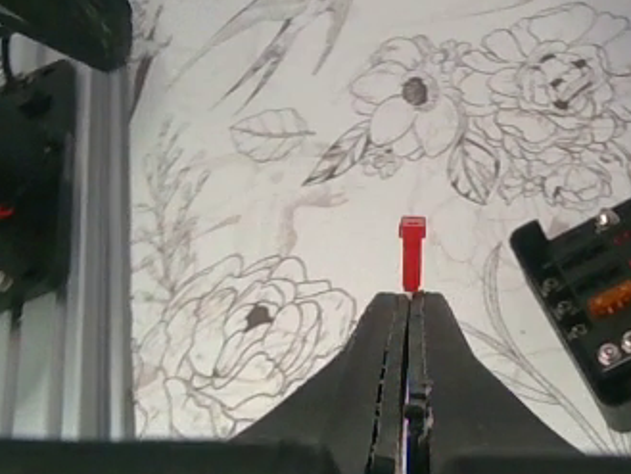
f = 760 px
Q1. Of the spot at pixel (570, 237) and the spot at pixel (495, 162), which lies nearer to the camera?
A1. the spot at pixel (570, 237)

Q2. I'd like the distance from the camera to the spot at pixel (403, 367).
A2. 10.1 centimeters

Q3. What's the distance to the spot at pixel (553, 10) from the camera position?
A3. 41.6 centimeters

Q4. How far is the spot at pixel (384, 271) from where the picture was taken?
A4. 37.1 centimeters

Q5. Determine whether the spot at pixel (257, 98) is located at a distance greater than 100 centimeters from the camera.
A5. no

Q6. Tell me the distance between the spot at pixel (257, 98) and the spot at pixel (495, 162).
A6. 17.0 centimeters

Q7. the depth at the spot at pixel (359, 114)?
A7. 43.5 centimeters

